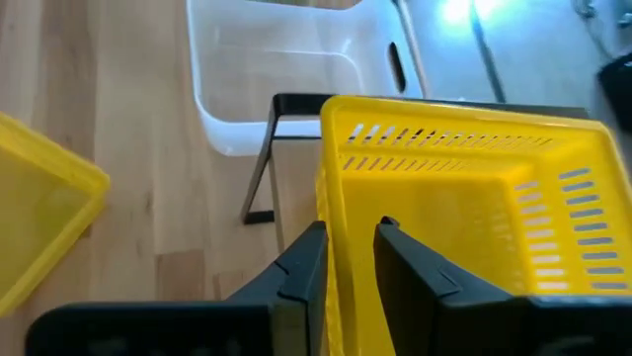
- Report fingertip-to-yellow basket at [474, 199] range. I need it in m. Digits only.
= 0.113
